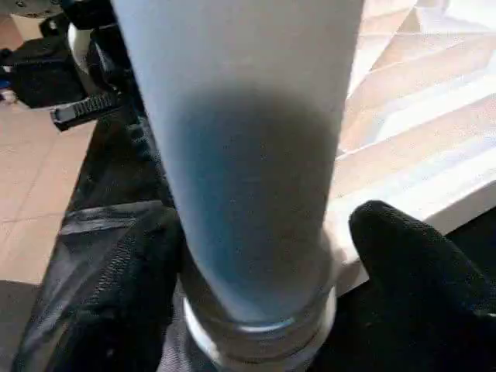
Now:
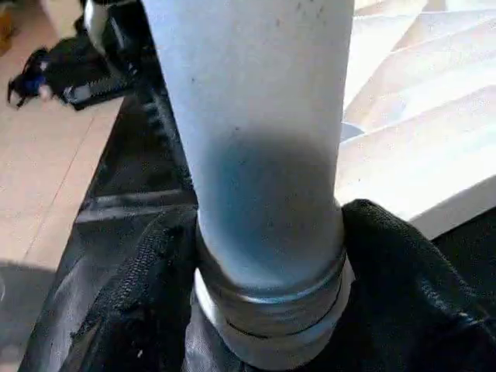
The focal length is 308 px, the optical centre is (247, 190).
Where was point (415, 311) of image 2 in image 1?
on the gripper
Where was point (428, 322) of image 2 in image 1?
on the gripper
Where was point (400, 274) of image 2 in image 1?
on the gripper
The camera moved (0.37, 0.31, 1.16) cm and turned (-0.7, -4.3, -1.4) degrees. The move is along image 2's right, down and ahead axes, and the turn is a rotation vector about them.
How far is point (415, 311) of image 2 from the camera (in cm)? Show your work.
Same point in image 1: it moves with the camera, so can't triangulate
Depth by eye ≈ 6.6 cm
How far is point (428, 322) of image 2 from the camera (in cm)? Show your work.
Same point in image 1: it moves with the camera, so can't triangulate
Depth by eye ≈ 6.3 cm
